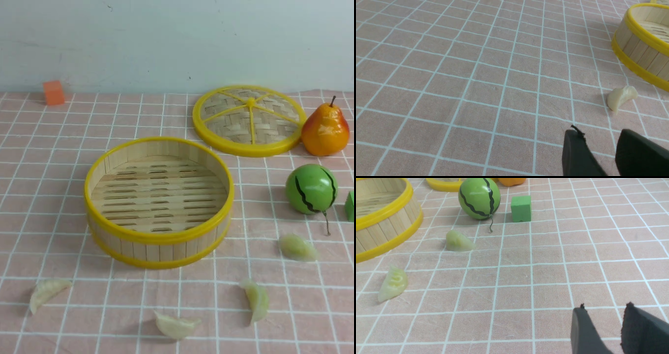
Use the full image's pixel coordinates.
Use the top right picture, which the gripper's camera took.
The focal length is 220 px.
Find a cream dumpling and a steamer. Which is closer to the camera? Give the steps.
Cream dumpling: at (621, 97), depth ≈ 31.6 cm
Steamer: at (637, 49), depth ≈ 37.9 cm
Comparison: 31.6 < 37.9
Answer: cream dumpling
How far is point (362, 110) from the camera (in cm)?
24.1
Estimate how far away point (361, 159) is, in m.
0.20
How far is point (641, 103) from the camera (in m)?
0.34
